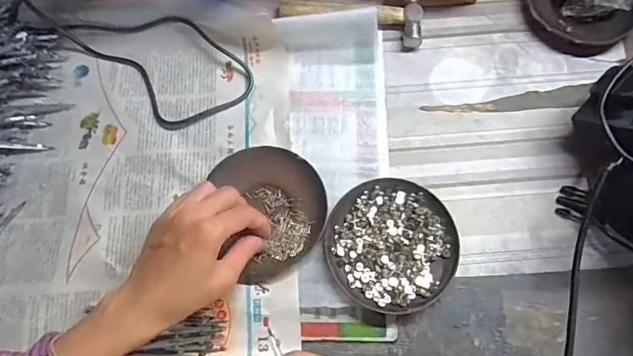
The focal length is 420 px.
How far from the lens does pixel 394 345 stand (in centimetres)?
36.4

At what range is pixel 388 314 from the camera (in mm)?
368

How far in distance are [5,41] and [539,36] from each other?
560 mm

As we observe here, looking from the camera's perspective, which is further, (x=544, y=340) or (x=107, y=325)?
(x=544, y=340)

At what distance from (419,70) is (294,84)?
0.134m

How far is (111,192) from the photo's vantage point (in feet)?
1.331

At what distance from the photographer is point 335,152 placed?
1.366 ft

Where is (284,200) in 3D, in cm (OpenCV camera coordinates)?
(-3.0, 2.1, 39.7)

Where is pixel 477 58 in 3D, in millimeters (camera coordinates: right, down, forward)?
(172, -127, 449)

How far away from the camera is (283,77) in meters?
0.447

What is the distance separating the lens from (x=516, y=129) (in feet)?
1.386

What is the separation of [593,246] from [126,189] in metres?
0.439

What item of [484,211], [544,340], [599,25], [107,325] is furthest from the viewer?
[599,25]

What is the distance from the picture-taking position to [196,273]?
1.024 feet

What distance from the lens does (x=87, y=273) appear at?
0.381 meters

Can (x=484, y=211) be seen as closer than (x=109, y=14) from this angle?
Yes

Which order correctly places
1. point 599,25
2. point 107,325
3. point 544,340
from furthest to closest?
point 599,25 → point 544,340 → point 107,325

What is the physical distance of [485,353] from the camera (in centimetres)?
35.8

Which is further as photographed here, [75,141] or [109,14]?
[109,14]

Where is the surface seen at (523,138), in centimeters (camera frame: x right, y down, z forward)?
(20.6, -4.0, 42.0)

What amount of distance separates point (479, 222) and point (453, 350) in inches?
4.64

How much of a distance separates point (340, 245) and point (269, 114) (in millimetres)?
155

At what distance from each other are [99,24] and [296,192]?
302 millimetres
